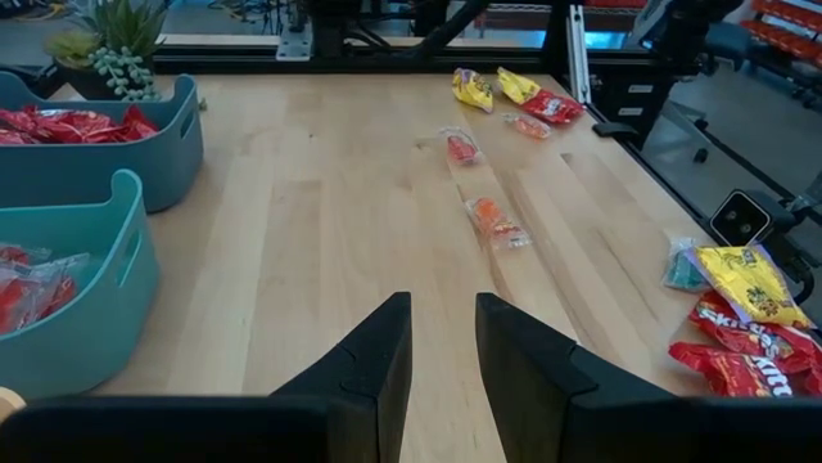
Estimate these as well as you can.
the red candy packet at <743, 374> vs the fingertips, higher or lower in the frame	lower
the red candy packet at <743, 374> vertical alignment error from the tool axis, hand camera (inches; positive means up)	-4
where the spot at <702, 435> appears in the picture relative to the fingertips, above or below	below
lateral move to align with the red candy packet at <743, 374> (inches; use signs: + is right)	7
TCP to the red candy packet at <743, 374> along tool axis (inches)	4
